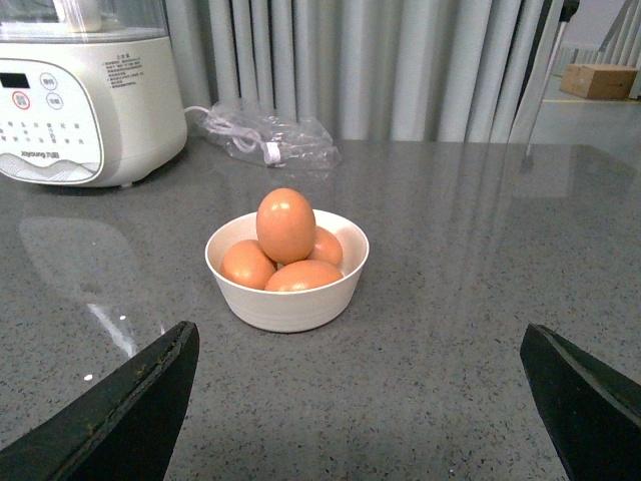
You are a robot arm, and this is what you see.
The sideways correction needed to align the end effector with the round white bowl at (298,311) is 2.3 cm to the left.
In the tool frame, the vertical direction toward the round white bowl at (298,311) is down.
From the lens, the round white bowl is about 26.0 cm away.
